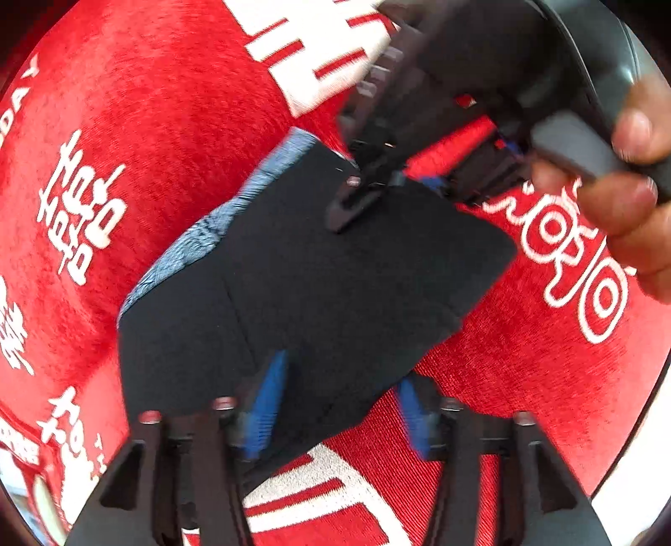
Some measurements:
I want the depth gap: how far behind the spot at 260,423 is the spot at 539,206?
A: 157 mm
B: 92 mm
B

Looking at this photo, would you say the spot at 316,86 is nearer to the camera than the spot at 245,417?
A: Yes
B: No
B

How far away from the viewer does the spot at 353,226 sit?
A: 146 mm
B: 248 mm
A

Depth check: which is nearer the camera, the spot at 238,185 or the spot at 480,348?
A: the spot at 238,185
B: the spot at 480,348
B

